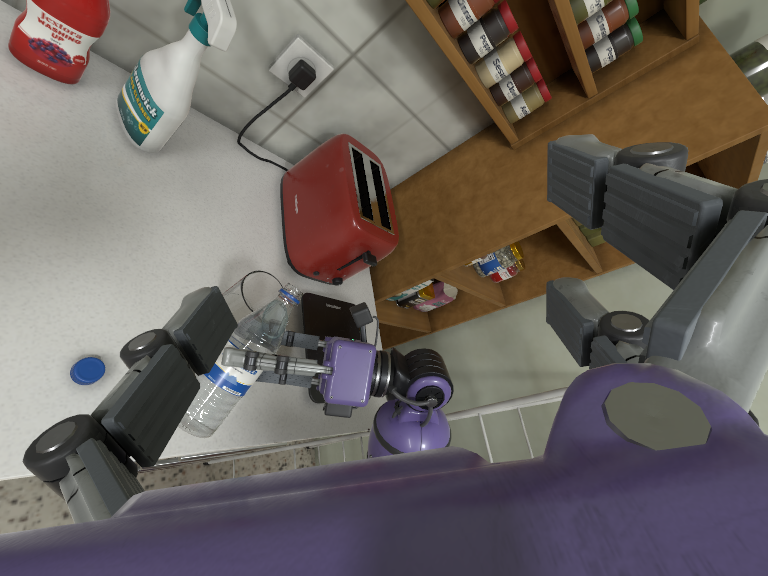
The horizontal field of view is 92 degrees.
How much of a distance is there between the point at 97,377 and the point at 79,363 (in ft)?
0.081

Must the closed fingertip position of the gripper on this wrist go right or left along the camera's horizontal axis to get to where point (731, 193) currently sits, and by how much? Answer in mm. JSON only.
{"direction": "right", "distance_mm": 66}

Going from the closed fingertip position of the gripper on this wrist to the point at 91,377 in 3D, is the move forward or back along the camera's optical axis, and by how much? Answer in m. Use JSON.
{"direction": "forward", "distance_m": 0.284}

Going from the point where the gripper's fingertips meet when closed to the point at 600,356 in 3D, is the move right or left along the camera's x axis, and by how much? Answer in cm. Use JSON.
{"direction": "right", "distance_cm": 6.8}

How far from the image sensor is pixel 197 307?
0.442 ft

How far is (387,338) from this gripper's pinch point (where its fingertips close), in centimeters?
139.7

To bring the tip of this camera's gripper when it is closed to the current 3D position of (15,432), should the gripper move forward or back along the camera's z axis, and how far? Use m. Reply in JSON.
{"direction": "forward", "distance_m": 0.230}

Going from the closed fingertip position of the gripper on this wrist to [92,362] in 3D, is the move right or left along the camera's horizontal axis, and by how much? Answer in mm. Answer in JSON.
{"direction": "left", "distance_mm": 344}

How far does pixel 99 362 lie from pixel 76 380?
0.091 ft

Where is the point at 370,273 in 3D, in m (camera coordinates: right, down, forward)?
(-0.037, -0.040, 1.025)

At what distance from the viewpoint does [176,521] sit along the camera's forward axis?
1.31 inches

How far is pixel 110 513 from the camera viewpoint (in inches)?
2.72

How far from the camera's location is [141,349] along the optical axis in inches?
4.56

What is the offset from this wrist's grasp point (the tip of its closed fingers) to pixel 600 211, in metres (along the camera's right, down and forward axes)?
(0.062, -0.016, -0.044)

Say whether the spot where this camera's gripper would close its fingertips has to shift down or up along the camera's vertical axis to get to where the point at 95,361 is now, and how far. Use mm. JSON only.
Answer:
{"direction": "down", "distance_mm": 93}

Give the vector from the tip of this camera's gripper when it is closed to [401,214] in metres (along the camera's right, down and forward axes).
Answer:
(0.049, -0.193, 0.850)

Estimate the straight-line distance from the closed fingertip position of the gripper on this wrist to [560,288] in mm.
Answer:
69

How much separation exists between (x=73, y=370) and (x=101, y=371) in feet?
0.086

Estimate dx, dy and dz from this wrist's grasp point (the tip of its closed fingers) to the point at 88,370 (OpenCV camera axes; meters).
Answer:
(-0.344, 0.102, 0.285)

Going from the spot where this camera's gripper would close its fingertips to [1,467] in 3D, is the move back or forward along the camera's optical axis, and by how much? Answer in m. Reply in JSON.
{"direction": "forward", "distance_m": 0.214}
